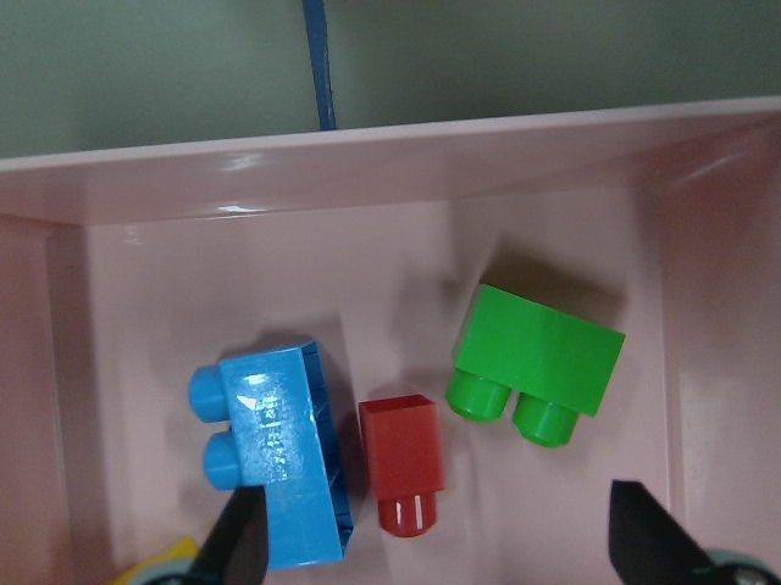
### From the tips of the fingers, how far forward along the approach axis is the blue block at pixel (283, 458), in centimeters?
8 cm

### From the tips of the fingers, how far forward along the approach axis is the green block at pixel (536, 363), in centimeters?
8 cm

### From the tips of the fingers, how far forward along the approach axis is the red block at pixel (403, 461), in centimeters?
8 cm

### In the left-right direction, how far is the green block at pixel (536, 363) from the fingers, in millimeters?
48 mm right

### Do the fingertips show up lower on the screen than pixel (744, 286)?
yes

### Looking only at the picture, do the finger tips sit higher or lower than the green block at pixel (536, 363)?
lower

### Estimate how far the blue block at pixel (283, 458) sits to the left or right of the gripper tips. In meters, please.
0.06 m left

